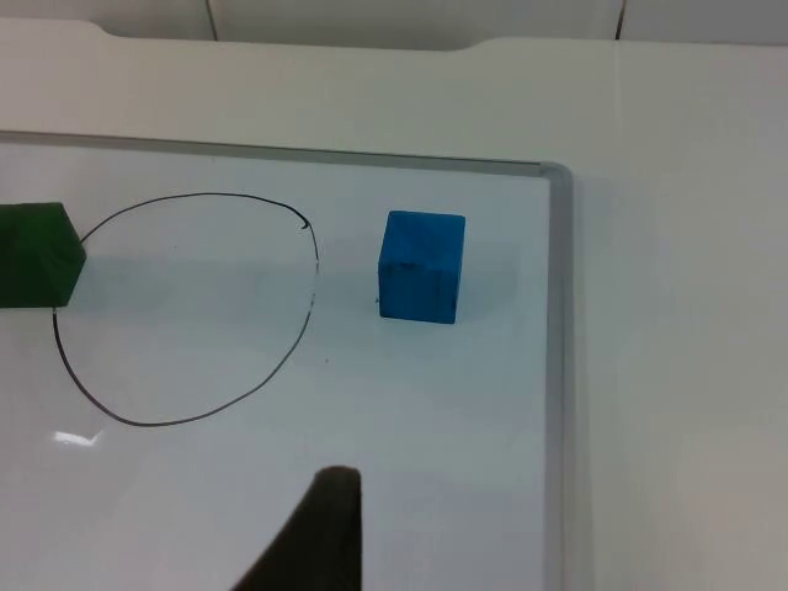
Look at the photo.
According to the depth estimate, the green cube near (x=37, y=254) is 463 mm from the camera.
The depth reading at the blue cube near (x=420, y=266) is 441 mm.
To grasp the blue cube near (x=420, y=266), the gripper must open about 49 mm.
